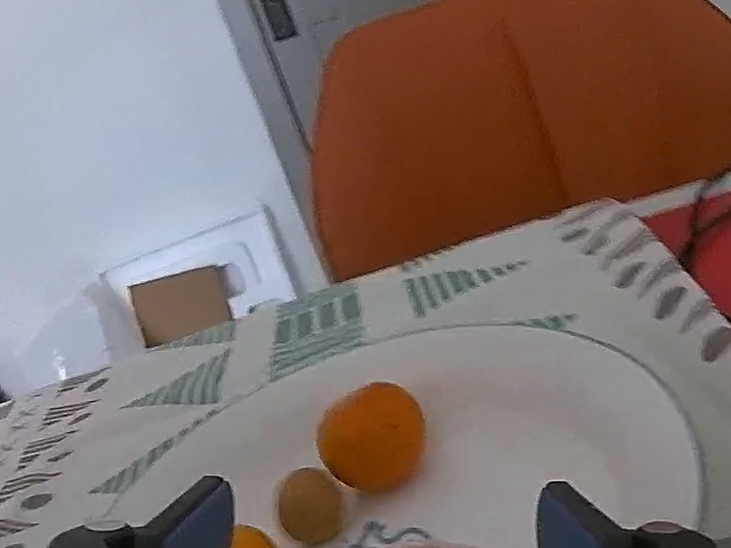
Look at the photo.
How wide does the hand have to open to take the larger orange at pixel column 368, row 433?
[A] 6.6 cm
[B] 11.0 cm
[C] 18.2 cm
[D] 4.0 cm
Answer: [D]
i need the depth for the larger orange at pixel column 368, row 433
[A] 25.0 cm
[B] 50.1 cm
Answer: [A]
